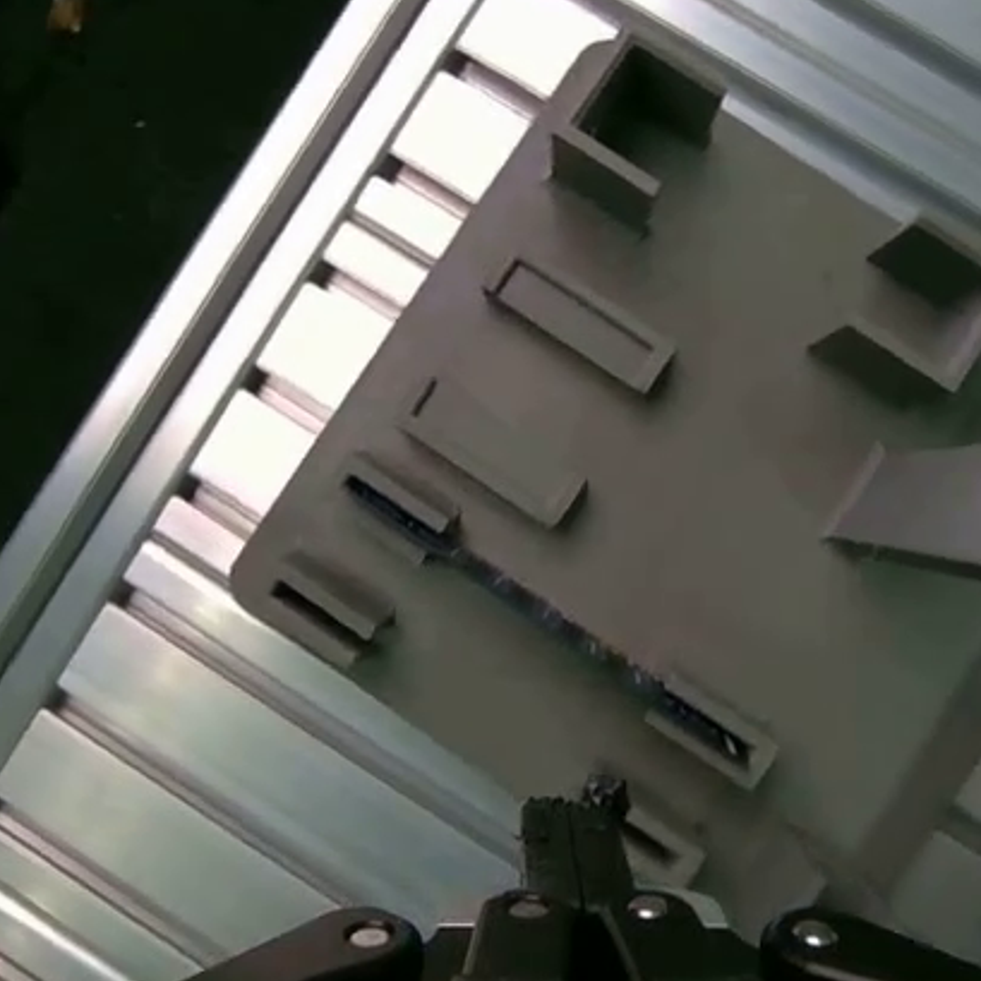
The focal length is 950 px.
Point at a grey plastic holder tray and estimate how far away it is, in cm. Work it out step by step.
Location: (562, 507)
Edges: (518, 791), (903, 224)
Apparent span = √((903 − 518)² + (791 − 224)²) = 685 px
Real span ≈ 19.7 cm
Distance = focal length × real span / apparent span = 950 × 19.7 / 685 = 27.3 cm
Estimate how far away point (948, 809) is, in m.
0.285
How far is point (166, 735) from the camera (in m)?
0.295
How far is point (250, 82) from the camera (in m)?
1.143
